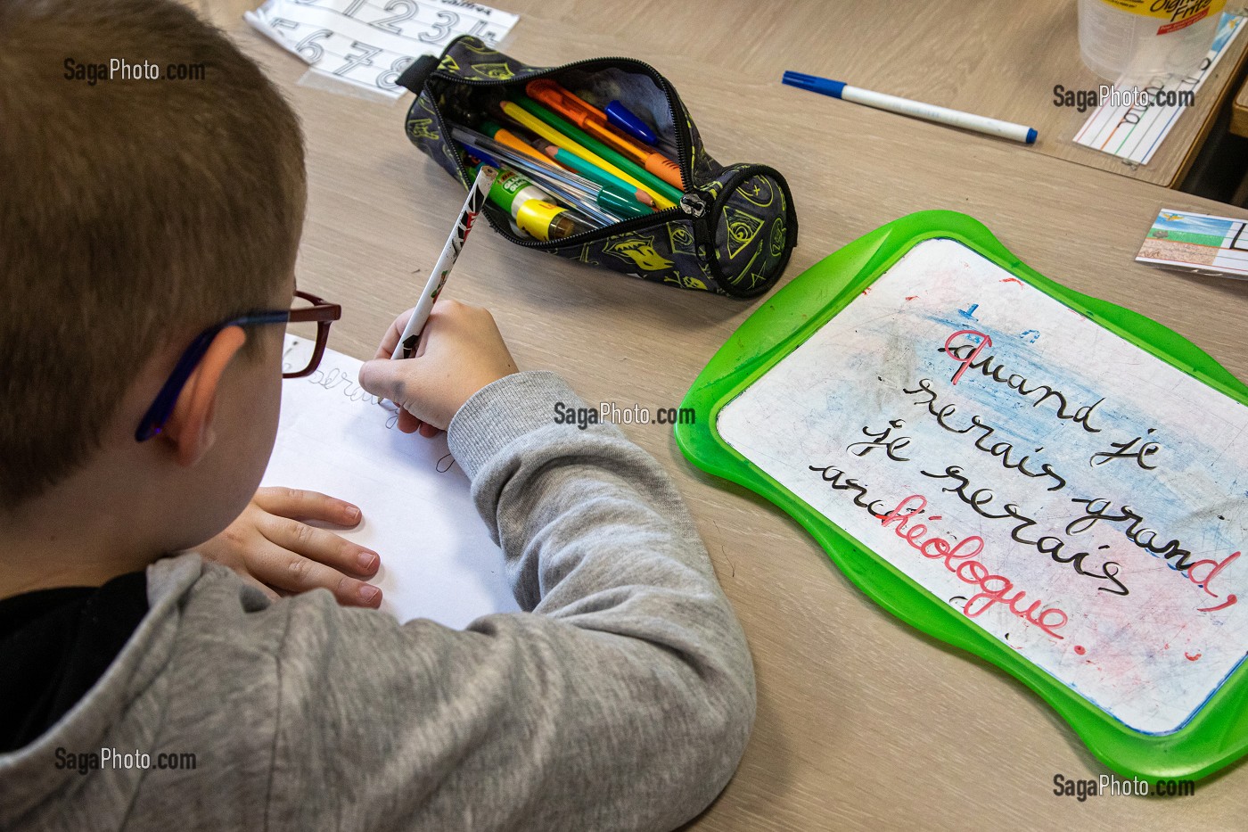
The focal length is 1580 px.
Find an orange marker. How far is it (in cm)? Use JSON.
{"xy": [603, 128], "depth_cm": 82.8}
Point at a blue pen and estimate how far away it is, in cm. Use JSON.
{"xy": [911, 108], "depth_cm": 85.9}
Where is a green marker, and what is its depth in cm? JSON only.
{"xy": [599, 148], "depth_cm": 82.6}
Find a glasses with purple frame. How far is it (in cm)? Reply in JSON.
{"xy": [205, 339], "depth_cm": 59.5}
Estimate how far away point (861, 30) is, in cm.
91.7
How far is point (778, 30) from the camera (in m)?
0.925
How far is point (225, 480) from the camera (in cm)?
64.5
